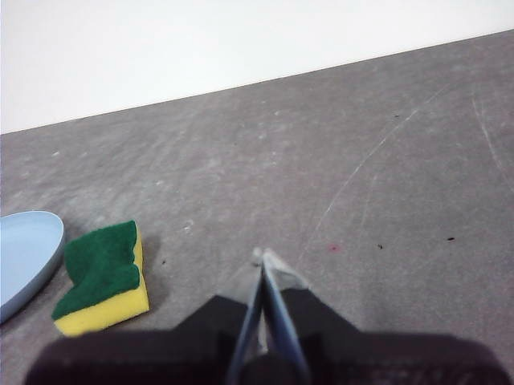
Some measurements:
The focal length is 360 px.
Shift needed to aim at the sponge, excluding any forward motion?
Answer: You'd go 12.8cm to the left and 9.8cm down.
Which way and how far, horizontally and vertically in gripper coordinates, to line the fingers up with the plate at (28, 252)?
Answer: To center the plate at (28, 252) on the tool axis, the gripper moves 25.8cm to the left and 13.5cm down.
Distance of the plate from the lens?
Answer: Roughly 40.0cm from the viewpoint.
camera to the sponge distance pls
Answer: It's about 29.1cm away.
